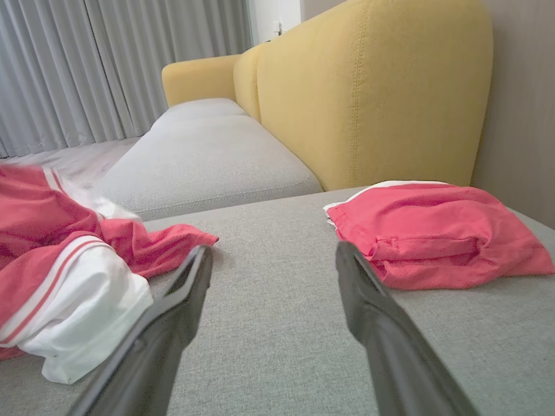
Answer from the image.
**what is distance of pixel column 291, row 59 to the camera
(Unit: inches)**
35.6 inches or so.

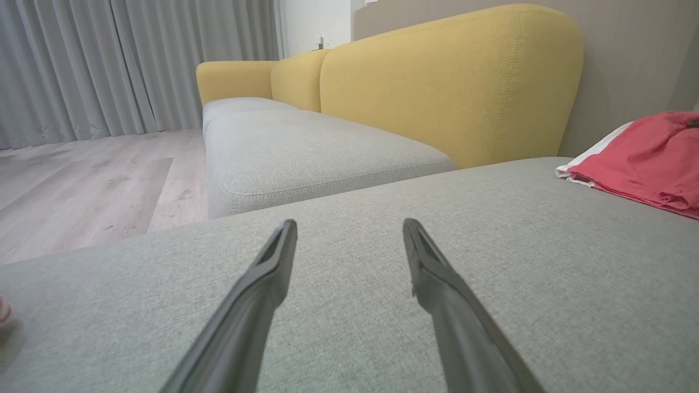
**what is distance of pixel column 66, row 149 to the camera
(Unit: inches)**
88.1 inches or so.

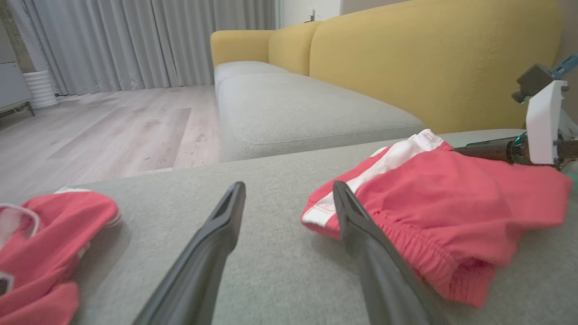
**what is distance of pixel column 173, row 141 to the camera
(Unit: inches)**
53.9 inches or so.

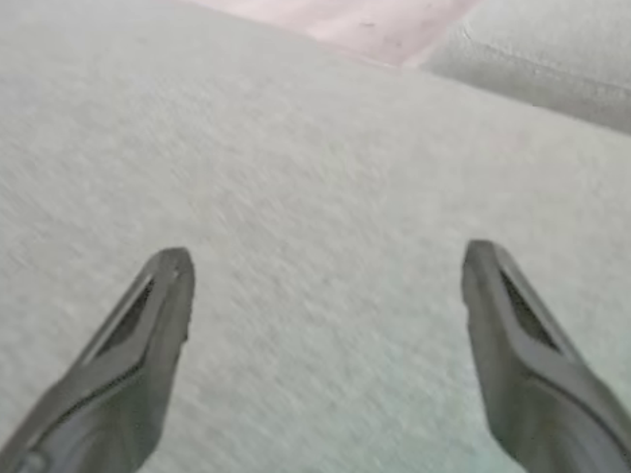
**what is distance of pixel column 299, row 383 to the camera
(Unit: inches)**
5.5 inches or so.

